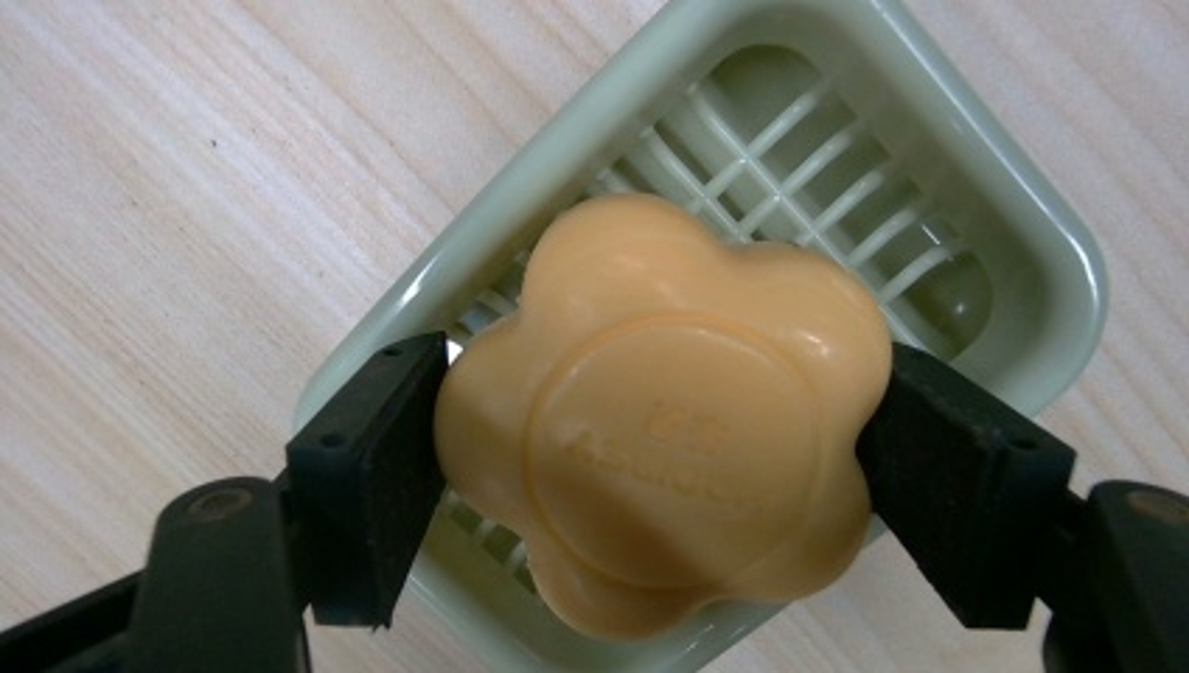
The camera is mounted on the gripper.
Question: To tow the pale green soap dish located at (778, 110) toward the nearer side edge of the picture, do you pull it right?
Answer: yes

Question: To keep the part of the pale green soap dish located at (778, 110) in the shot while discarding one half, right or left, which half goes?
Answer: left

